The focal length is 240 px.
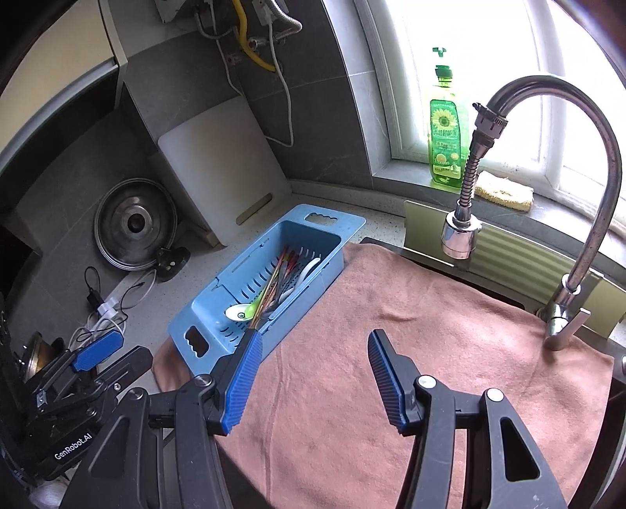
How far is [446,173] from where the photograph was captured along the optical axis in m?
0.399

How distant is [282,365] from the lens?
1.101 feet

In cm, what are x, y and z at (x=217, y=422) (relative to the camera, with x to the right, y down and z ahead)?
(-3.0, 4.7, 6.0)

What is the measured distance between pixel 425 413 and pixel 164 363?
518 mm

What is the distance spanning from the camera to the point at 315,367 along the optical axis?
12.50 inches

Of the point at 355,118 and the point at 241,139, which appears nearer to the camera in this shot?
the point at 355,118

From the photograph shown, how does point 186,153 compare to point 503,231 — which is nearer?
point 503,231

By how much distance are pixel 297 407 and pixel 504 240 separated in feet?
1.271

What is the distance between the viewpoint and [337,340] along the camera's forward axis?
1.108ft

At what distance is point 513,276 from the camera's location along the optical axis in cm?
30.5

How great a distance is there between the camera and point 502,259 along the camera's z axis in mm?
311

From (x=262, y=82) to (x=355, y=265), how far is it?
51.7 centimetres

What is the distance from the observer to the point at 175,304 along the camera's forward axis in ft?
1.780

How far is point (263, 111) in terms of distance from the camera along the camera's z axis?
0.548 m

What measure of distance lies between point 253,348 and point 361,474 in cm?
23.1

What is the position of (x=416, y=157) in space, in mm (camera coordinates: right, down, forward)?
(249, -279, 506)

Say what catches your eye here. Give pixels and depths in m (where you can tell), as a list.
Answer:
- blue slotted basket [235,282]: 0.463 m
- sponge [503,190]: 0.340 m
- faucet [614,176]
- brown towel [391,337]

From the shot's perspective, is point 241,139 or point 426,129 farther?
point 241,139
